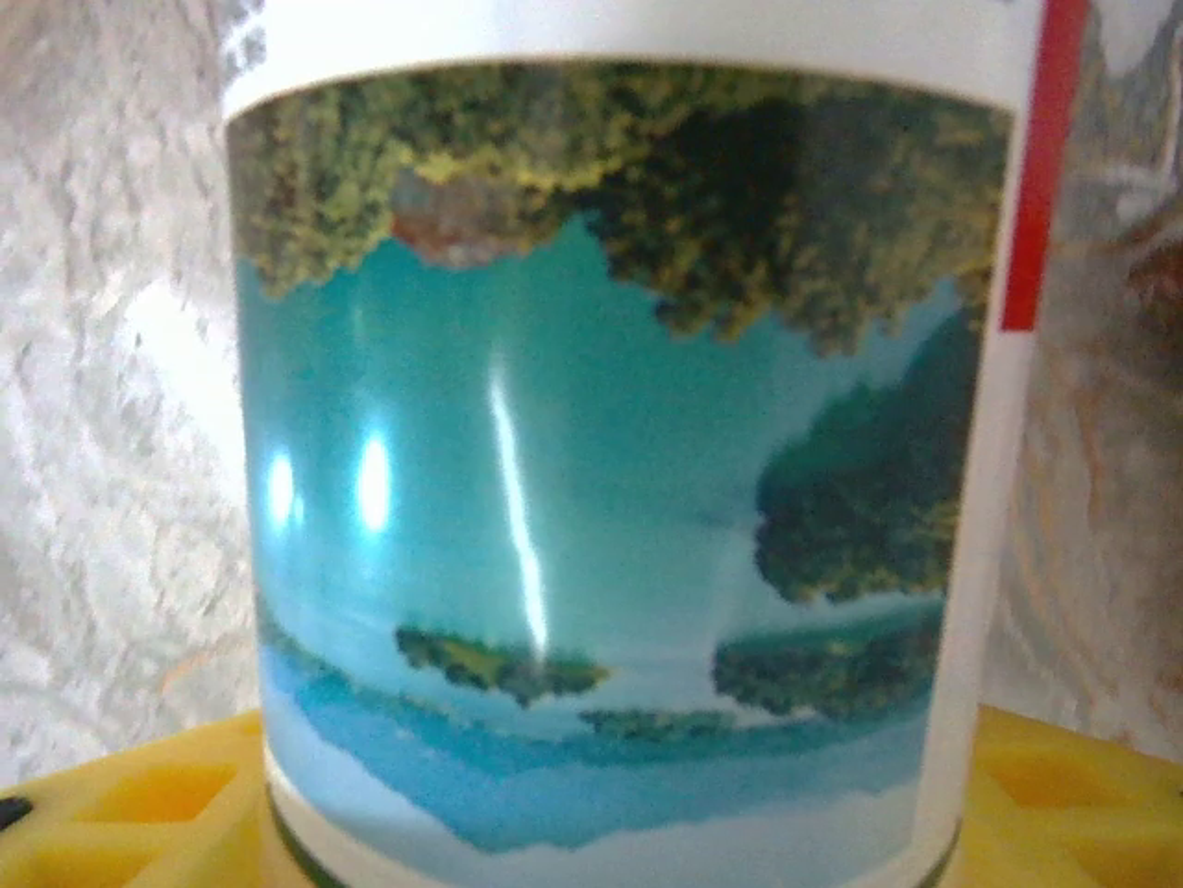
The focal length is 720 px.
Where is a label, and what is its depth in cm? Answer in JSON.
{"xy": [634, 341], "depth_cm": 4.1}
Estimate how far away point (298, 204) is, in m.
0.045
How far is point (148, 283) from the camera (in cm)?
9.8
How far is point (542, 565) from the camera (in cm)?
4.3
